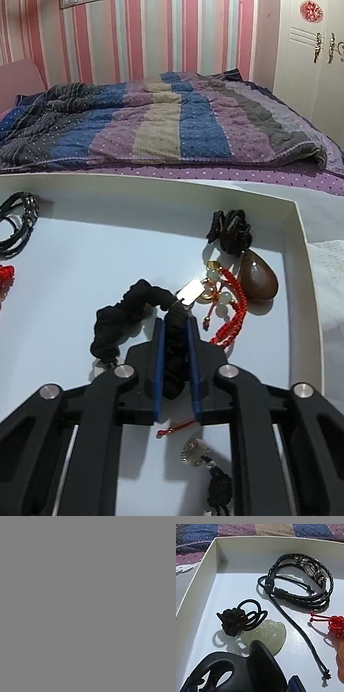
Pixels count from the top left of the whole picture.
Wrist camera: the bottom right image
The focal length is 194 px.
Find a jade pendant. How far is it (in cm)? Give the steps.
Pixel: (270, 634)
Edge pixels: (245, 631), (285, 640)
Span in the image = √((285 - 245)² + (640 - 631)²) = 41 px
True span ≈ 3.2 cm
Depth = focal length × true span / span in the image = 194 × 3.2 / 41 = 15.1 cm
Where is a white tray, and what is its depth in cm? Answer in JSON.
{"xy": [192, 590], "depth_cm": 15.2}
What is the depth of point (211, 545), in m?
0.186
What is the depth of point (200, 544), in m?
0.744
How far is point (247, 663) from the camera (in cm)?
10.7
